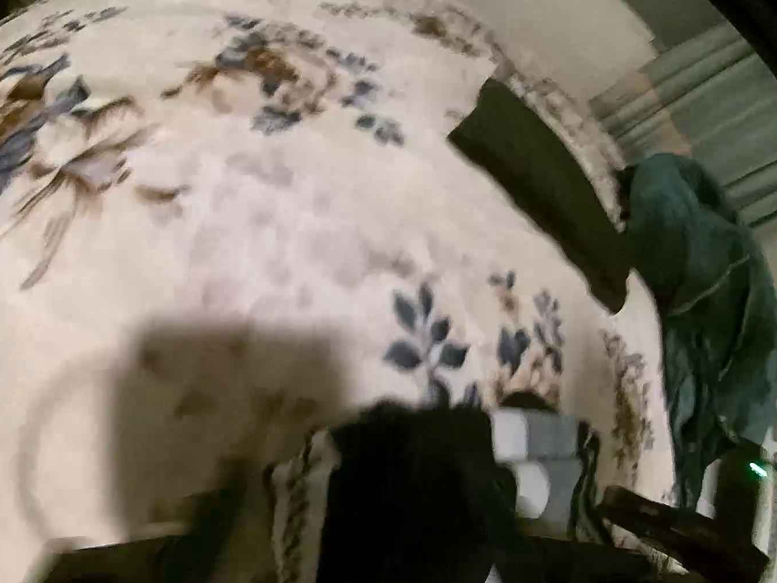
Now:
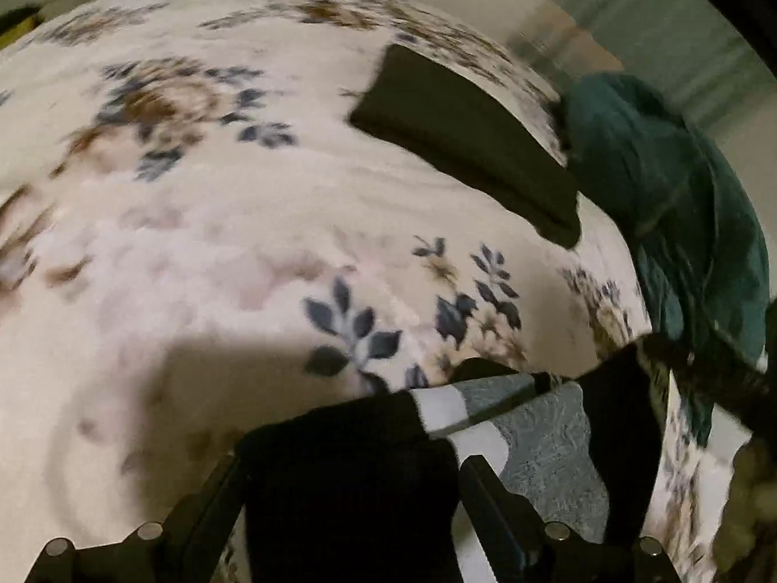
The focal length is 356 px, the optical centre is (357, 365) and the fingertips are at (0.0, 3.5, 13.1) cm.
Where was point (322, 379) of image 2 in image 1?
[397, 371]
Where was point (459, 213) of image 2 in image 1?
[529, 253]
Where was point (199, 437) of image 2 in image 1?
[270, 398]
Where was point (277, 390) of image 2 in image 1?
[355, 370]
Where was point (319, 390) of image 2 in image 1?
[392, 382]
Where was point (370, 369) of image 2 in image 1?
[438, 375]
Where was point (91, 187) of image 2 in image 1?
[202, 120]
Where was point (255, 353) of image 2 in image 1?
[340, 329]
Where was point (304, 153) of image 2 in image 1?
[409, 157]
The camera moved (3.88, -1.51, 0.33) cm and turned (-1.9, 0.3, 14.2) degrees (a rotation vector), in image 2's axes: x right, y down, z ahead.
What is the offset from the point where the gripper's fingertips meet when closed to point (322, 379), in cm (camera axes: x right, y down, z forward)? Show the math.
Match in image 1: (397, 371)
Lens distortion: small
Corrected for the turn = (397, 371) rotated by (1.9, -0.3, -14.2) degrees = (394, 350)
Disparity in x = 394 - 322 = 72 px
Pixels from centre = 394 - 357 = 37 px
Depth = (focal length * move right - pixels from centre * move ahead) / disparity = (356 * 3.88 - 37 * 0.33) / 72 = (1381.28 - 12.21) / 72 = 1369.07 / 72 = 19.0 cm
Right of the camera = (x - centre x) * depth / focal length = (322 - 357) * 19.0 / 356 = -1.9 cm
Down from the camera = (y - centre y) * depth / focal length = (379 - 365) * 19.0 / 356 = 0.7 cm
Offset = (right, down, depth) - fingertips = (-1.9, 0.7, 19.0) - (0.0, 3.5, 13.1) = (-1.9, -2.8, 5.9) cm
Between the fingers? no
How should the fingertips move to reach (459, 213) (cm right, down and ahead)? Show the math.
Match in image 1: (529, 253)
Lens distortion: too large to triangulate
Depth: about 29.8 cm
Right of the camera: about 9.4 cm
Down from the camera: about -14.0 cm
Offset = (right, down, depth) - fingertips = (9.4, -14.0, 29.8) - (0.0, 3.5, 13.1) = (9.4, -17.5, 16.7) cm
Between the fingers? no
